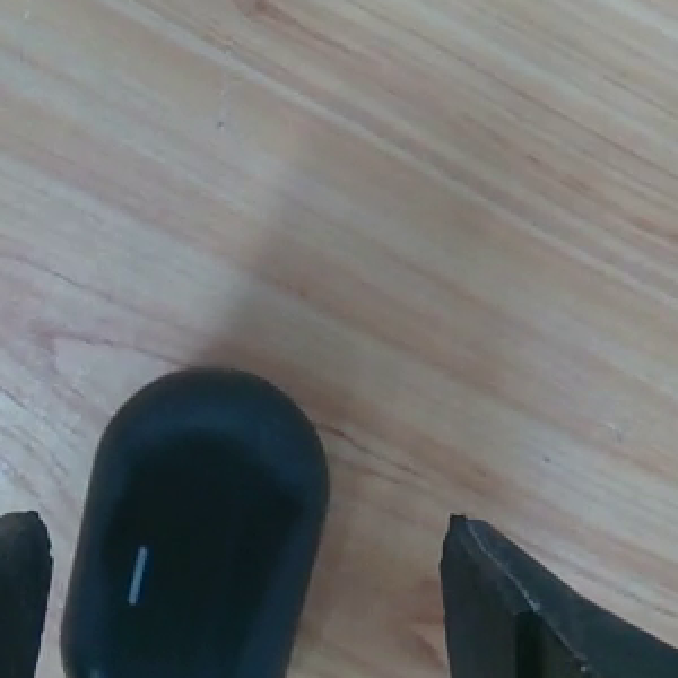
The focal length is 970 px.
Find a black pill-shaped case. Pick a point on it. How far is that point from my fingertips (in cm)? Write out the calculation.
Where the fingertips would meet: at (231, 539), depth ≈ 14.9 cm
Black pill-shaped case: at (204, 518), depth ≈ 15.3 cm
Forward = object depth - fingertip depth = 15.3 - 14.9 = 0.4 cm
Right of the fingertips ≈ -0.4 cm
Down from the fingertips ≈ -0.3 cm
Total distance = √(forward² + right² + down²) = √(0.4² + (-0.4)² + (-0.3)²) = 0.6 cm
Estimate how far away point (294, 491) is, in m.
0.155
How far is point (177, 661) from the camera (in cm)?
15.7
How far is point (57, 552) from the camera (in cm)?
18.0
